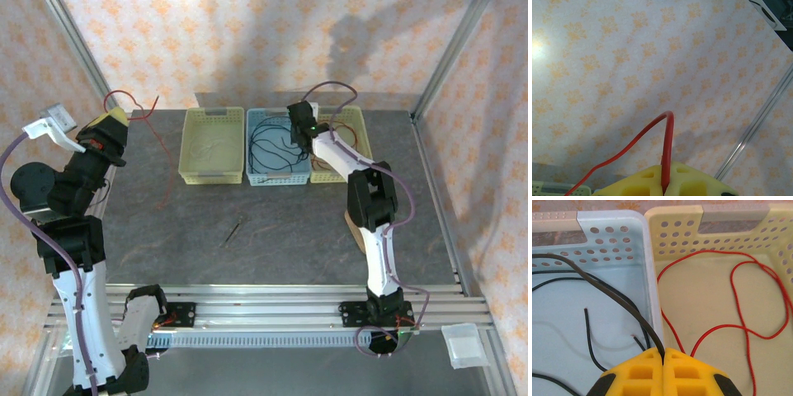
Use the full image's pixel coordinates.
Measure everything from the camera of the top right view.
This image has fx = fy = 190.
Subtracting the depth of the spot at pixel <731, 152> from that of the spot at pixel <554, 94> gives -44.4 centimetres.
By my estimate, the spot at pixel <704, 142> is 89.3 centimetres from the camera.
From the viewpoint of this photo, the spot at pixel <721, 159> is 100.0 centimetres away.
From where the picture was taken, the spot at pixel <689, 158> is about 89.8 centimetres away.
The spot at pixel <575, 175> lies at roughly 68.8 centimetres from the camera.
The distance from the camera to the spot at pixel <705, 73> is 74.2 centimetres.
